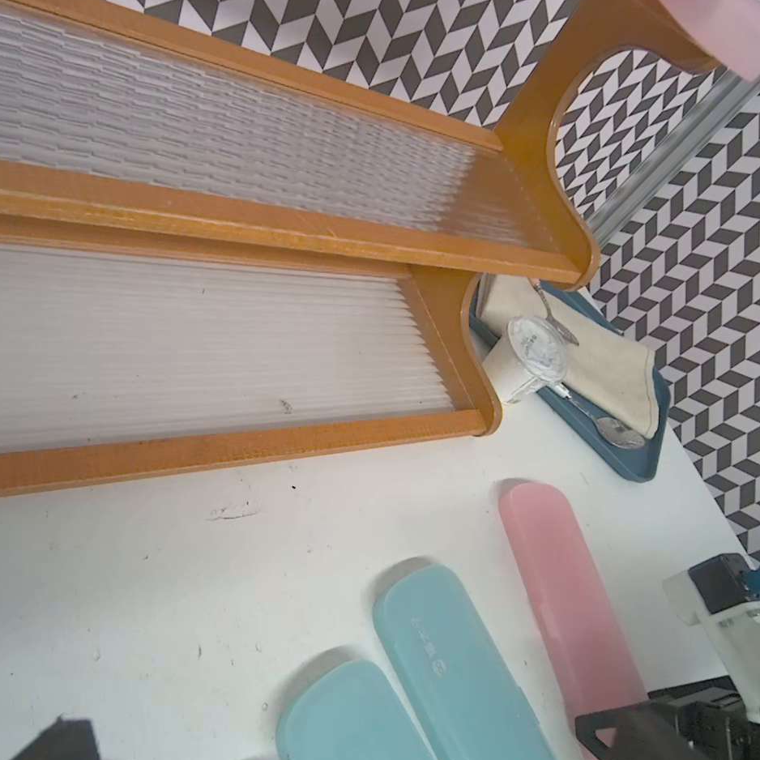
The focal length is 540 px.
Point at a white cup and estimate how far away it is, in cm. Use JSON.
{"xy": [527, 362], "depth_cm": 50.7}
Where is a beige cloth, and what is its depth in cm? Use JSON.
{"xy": [608, 362], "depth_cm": 65.2}
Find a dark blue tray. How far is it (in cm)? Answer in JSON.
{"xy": [634, 463], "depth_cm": 59.7}
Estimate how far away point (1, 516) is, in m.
0.291
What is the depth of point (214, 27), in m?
0.413
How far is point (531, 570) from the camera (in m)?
0.447
